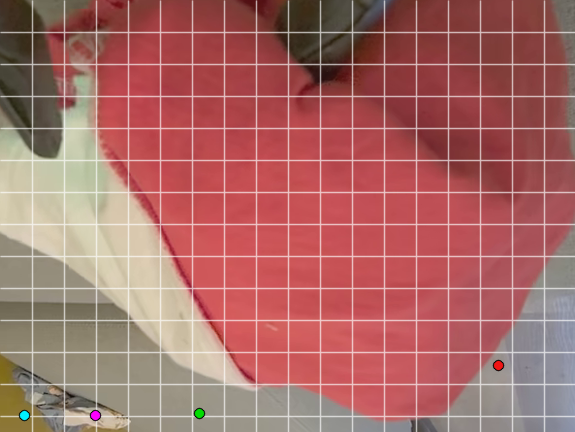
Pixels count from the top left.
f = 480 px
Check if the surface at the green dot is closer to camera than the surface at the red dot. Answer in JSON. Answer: {"result": true}
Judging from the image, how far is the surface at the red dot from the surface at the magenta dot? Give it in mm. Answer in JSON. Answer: {"result_mm": 987}
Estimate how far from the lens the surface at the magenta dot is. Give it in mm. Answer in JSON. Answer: {"result_mm": 882}
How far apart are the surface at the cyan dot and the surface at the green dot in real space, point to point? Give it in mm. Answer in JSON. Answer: {"result_mm": 426}
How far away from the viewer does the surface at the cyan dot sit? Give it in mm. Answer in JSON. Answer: {"result_mm": 921}
